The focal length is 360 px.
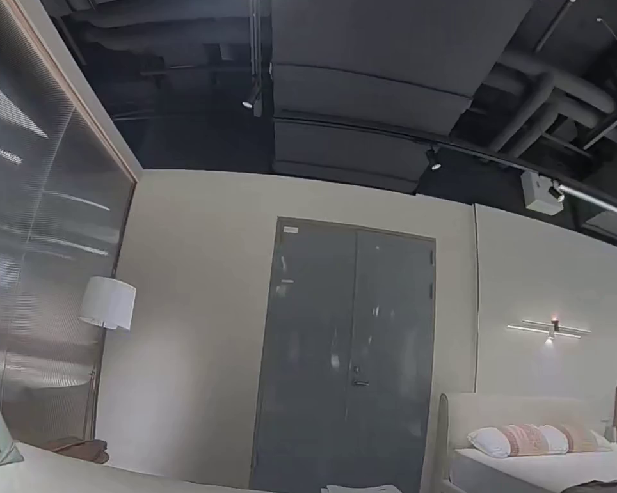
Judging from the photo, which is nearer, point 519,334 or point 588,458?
point 588,458

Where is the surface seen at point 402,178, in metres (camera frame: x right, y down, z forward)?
(0.859, -0.651, 3.294)

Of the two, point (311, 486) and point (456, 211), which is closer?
point (311, 486)

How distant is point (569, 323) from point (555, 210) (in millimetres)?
1238

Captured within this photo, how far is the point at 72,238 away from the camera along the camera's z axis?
2.247m

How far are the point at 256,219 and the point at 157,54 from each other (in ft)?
6.396

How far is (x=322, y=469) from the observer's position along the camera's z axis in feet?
8.175

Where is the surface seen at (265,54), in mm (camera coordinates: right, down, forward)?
(-247, -1249, 2161)

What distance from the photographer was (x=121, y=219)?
303.3 centimetres

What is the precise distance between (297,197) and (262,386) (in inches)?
66.85

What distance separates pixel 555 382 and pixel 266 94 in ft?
11.774

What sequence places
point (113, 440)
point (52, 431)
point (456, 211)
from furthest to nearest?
point (456, 211) > point (113, 440) > point (52, 431)

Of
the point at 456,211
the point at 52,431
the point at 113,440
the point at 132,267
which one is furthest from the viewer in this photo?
the point at 456,211

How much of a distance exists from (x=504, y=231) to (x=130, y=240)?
11.792ft

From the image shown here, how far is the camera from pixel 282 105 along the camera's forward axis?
2561 millimetres

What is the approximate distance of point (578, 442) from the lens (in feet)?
7.028

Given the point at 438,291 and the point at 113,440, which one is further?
the point at 438,291

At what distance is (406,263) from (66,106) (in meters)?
2.945

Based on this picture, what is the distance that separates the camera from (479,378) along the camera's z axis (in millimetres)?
2845

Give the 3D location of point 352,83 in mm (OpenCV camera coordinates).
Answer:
(295, -1090, 2292)

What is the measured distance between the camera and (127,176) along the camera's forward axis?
311.8cm

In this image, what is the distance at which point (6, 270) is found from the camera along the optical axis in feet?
5.040

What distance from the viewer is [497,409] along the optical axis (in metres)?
2.557
